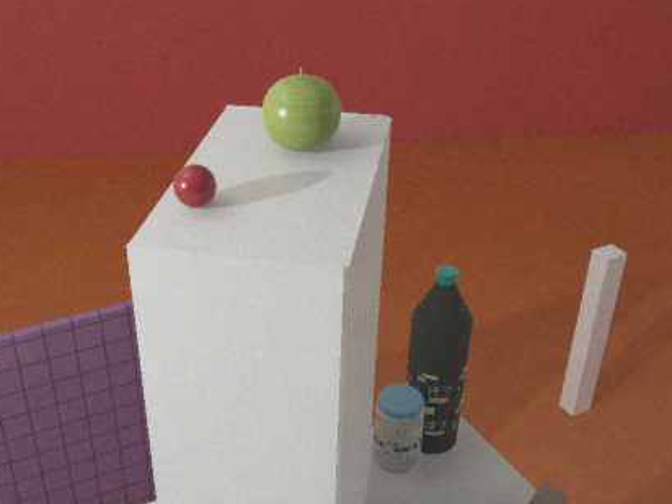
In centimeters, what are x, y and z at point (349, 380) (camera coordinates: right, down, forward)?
(1.2, 12.2, 82.5)

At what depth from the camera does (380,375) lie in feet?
9.544

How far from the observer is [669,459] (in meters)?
2.624

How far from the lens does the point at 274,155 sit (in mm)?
894

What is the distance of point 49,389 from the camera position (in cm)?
150.6

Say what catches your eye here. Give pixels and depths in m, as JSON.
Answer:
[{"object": "bottle", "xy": [439, 359], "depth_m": 1.277}, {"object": "jar", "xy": [398, 429], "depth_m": 1.278}]

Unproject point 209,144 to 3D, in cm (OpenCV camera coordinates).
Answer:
(-13.4, -11.4, 91.6)

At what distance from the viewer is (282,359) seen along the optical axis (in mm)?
764

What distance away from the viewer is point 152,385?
2.643 feet

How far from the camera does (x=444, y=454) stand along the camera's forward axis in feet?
4.504

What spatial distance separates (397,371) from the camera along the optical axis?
9.628 feet
